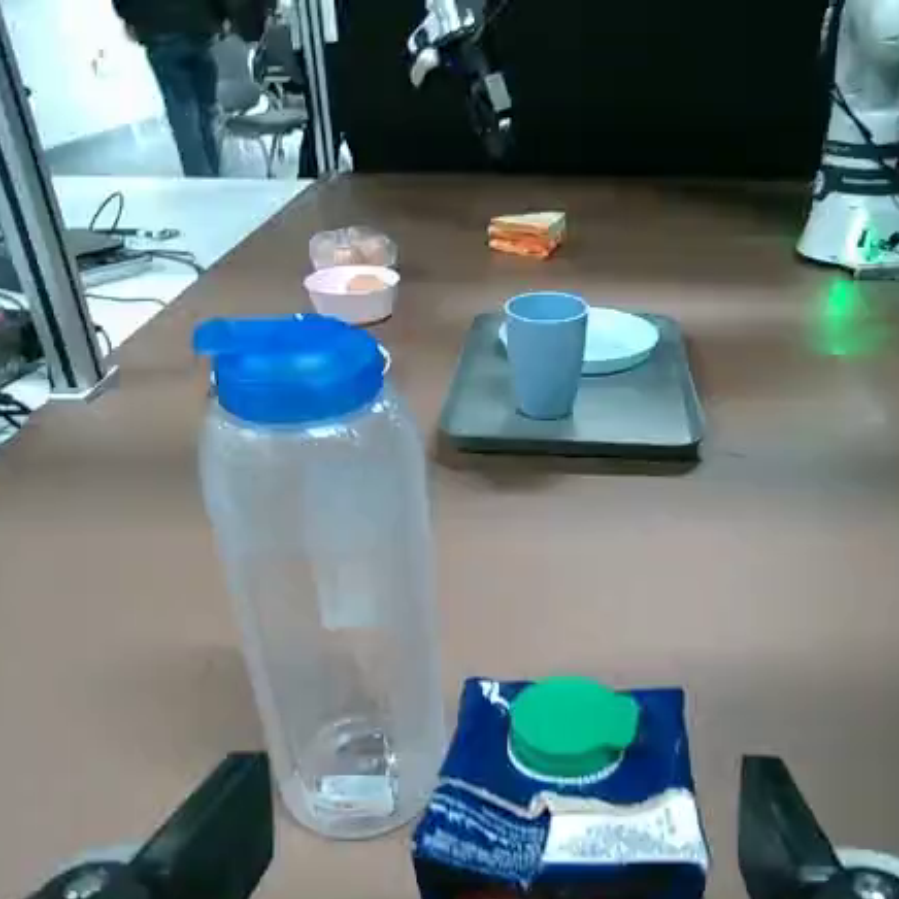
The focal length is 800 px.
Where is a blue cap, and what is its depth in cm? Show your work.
Pixel: (285, 370)
Edge pixels: (214, 373), (385, 364)
Size in the image = sqrt((385 - 214)^2 + (373 - 364)^2) = 171 px
Physical size: about 6.1 cm
Depth = focal length * physical size / size in the image = 800 * 6.1 / 171 = 28.5 cm
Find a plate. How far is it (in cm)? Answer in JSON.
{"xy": [619, 339], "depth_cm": 89.9}
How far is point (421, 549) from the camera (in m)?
0.346
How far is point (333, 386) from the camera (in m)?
0.287
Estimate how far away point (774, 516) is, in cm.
65.8
